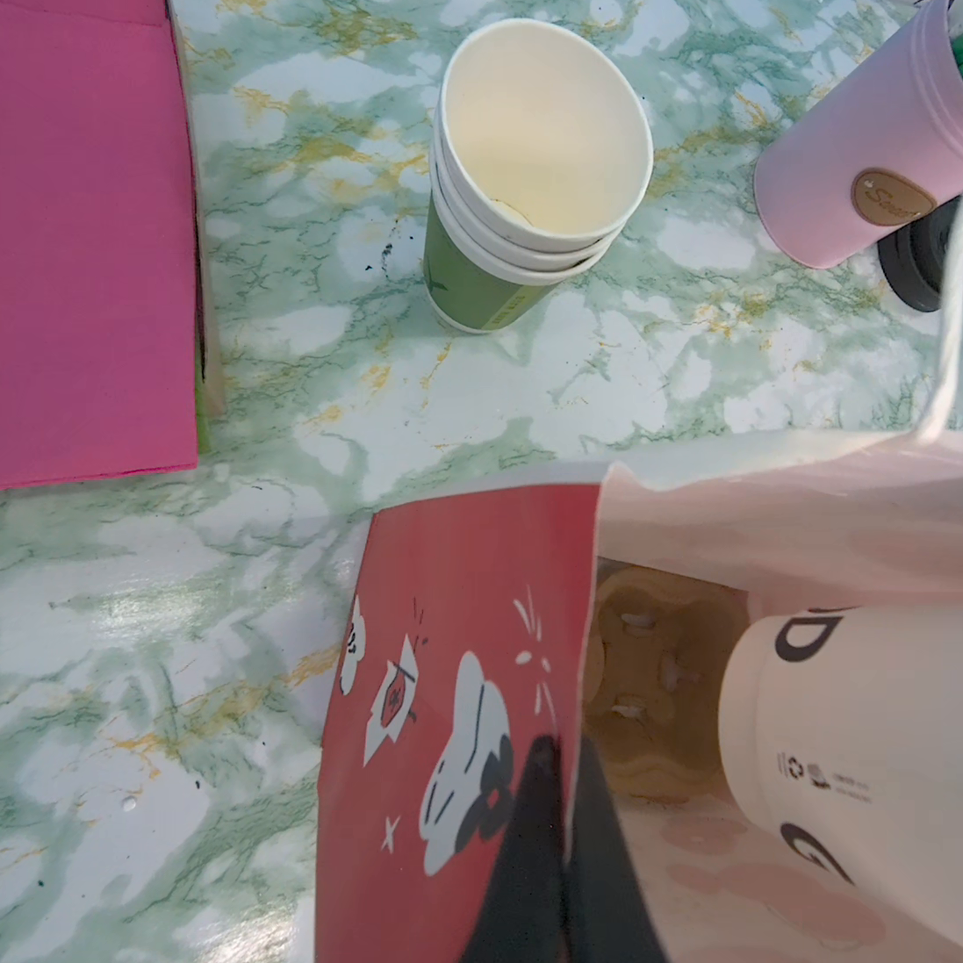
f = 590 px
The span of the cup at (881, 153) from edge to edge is 10 centimetres.
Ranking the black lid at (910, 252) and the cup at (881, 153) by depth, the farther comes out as the black lid.
